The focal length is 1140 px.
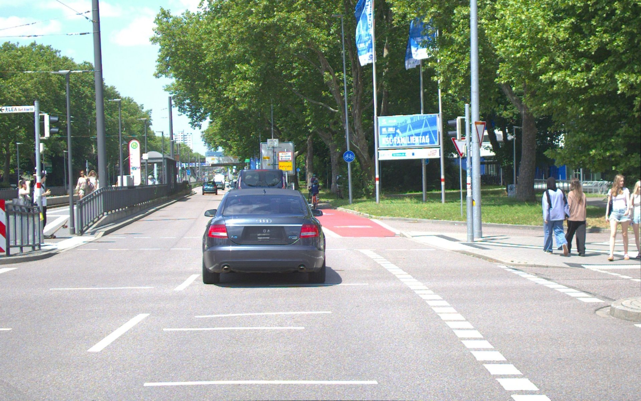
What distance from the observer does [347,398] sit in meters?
7.96

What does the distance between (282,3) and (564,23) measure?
64.8 ft

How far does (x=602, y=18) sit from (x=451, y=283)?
23.8 meters

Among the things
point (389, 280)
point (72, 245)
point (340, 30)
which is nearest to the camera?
point (389, 280)

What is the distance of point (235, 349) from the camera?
402 inches

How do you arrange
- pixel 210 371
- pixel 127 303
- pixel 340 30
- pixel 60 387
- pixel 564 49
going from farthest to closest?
pixel 340 30
pixel 564 49
pixel 127 303
pixel 210 371
pixel 60 387

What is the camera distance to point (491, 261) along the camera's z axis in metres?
21.6

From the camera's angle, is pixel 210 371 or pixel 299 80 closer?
pixel 210 371

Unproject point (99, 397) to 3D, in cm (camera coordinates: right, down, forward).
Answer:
(-155, 140, 807)

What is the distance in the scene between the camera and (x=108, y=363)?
9681 mm

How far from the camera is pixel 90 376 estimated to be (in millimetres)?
8816

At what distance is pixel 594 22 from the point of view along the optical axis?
123ft

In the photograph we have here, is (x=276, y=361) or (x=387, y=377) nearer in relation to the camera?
(x=387, y=377)

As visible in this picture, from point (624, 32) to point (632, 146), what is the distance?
395 centimetres

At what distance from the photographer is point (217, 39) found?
67.3 meters

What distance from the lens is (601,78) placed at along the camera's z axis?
36902 millimetres

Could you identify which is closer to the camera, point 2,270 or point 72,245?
point 2,270

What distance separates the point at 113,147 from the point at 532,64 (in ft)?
52.4

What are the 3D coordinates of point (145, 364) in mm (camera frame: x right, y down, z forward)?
(-1440, 1385, 9526)

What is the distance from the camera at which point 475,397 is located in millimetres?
8010

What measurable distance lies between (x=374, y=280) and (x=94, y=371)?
29.7 feet

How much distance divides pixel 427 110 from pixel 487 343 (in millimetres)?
56639

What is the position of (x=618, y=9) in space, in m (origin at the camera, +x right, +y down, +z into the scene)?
(9.28, -5.73, 35.36)
